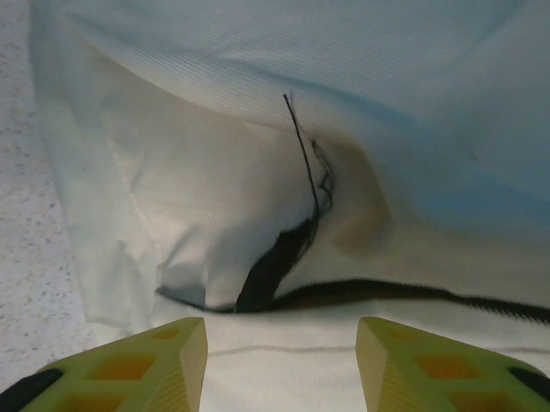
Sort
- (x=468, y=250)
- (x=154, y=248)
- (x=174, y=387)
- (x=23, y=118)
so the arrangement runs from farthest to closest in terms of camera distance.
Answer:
(x=23, y=118) > (x=154, y=248) > (x=468, y=250) > (x=174, y=387)

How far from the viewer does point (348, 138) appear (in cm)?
12.0

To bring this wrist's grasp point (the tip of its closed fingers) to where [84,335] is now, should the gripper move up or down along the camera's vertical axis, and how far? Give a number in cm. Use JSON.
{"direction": "down", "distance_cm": 5.8}

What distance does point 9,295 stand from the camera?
0.850 ft

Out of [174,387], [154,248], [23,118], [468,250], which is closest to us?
[174,387]

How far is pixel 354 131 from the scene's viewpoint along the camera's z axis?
119 millimetres

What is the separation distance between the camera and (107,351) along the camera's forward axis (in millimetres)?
72

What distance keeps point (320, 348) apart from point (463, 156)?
9.1 cm

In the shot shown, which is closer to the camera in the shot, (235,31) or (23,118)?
(235,31)

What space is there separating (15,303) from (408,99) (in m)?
0.307

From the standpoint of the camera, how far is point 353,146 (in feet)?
0.394

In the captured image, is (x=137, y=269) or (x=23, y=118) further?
(x=23, y=118)

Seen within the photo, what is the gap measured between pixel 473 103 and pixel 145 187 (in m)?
0.139

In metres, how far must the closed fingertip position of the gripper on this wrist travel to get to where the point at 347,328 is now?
0.045

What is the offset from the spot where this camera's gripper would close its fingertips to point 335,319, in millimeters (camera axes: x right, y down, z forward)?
(21, 8, 36)

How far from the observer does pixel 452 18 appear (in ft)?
0.384

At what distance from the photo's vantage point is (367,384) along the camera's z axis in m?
0.086

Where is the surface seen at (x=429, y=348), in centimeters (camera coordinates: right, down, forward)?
(3.3, 3.0, 7.2)

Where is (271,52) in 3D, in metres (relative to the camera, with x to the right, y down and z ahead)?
(-0.002, -0.058, 0.124)

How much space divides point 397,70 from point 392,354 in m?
0.096

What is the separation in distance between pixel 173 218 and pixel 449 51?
12.9 cm

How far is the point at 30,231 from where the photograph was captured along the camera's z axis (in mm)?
253

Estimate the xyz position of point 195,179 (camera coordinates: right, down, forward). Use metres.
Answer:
(-0.034, -0.013, 0.142)

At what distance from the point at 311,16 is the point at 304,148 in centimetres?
4.8

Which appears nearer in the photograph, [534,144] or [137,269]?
[534,144]

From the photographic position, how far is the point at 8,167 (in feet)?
0.840

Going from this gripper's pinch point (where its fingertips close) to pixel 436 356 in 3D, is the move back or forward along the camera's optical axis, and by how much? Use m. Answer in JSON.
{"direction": "back", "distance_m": 0.022}
